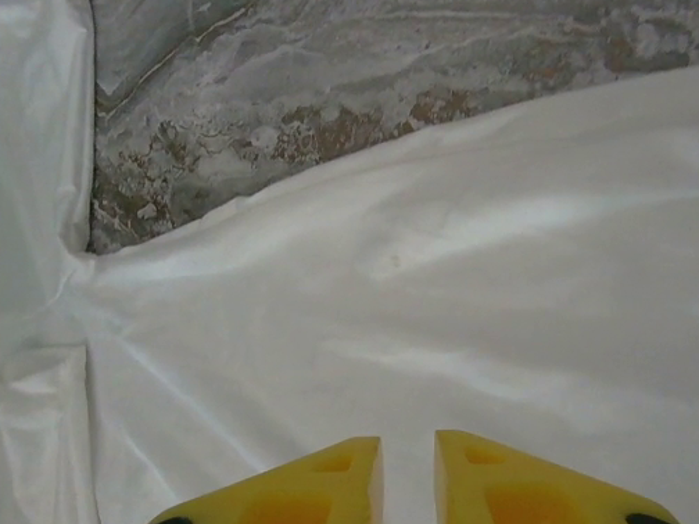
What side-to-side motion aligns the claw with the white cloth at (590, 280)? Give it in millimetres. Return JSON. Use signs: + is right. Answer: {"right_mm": 61}
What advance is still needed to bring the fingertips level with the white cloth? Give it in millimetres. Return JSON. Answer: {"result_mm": 89}
